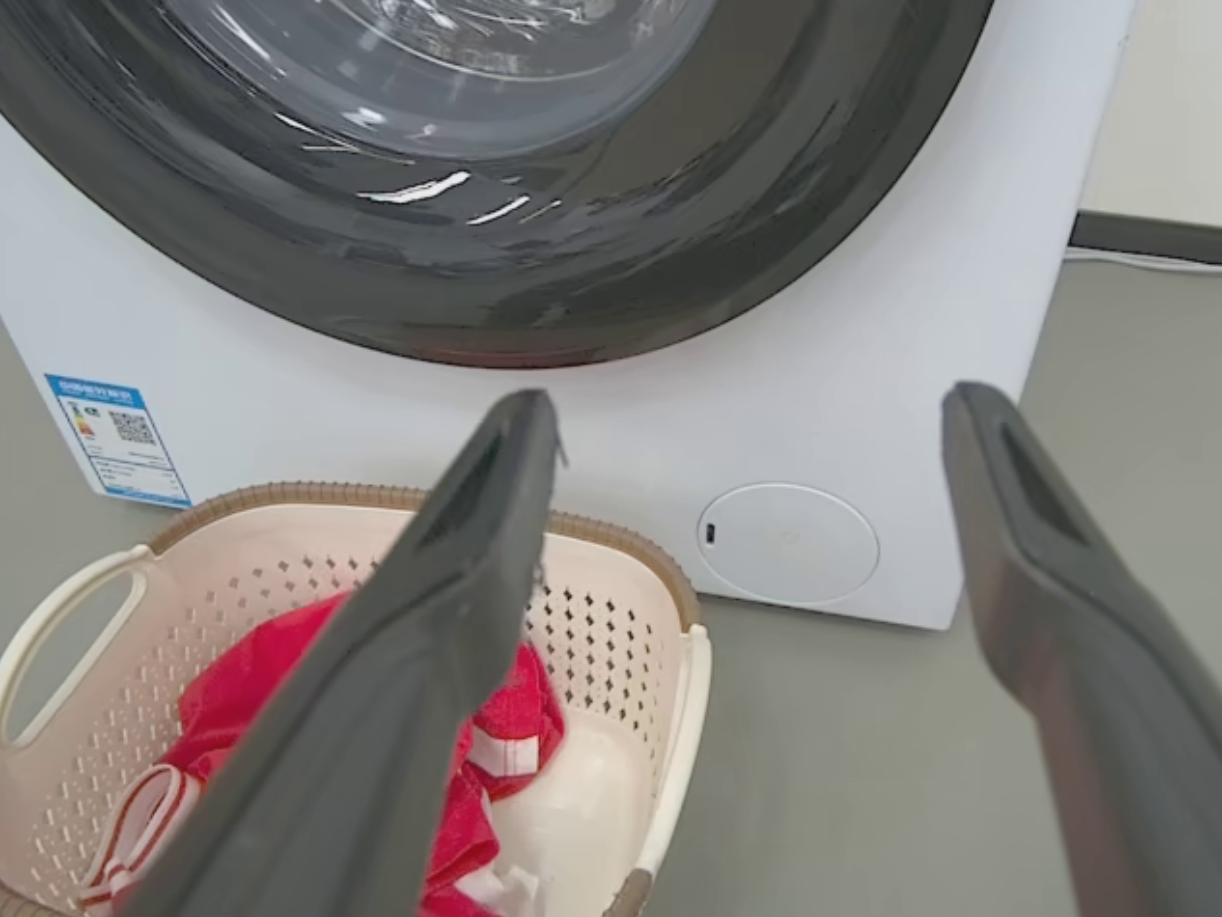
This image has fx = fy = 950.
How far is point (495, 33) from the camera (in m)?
0.457
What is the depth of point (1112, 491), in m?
0.724
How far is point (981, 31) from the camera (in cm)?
37.1
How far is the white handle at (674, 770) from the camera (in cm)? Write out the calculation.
Physical size ≈ 10.5 cm
Endpoints: (651, 875), (706, 632)
Size in pixels = √((706 − 651)² + (875 − 632)²) = 249 px
Distance = focal length × physical size / size in pixels = 950 × 10.5 / 249 = 40.1 cm
